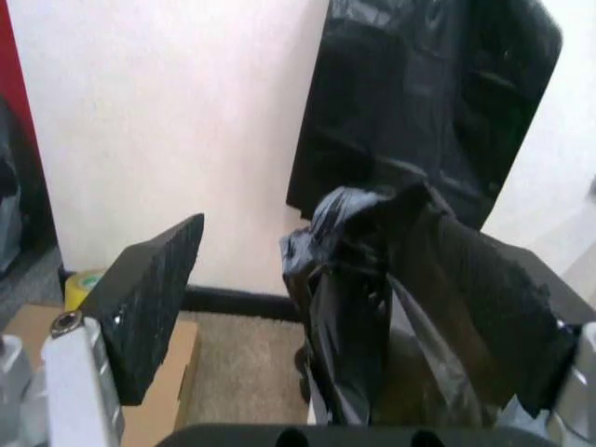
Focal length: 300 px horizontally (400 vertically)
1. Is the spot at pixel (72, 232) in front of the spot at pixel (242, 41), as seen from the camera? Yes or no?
No
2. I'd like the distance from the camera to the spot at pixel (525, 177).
56.6 centimetres
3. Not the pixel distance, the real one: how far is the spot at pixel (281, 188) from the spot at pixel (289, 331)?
24.5 centimetres
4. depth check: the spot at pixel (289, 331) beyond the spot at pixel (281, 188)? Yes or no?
Yes
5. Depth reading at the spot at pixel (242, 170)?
53.0 centimetres
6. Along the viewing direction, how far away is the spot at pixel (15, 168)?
56.6 centimetres
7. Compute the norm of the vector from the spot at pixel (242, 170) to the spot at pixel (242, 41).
15.7 centimetres
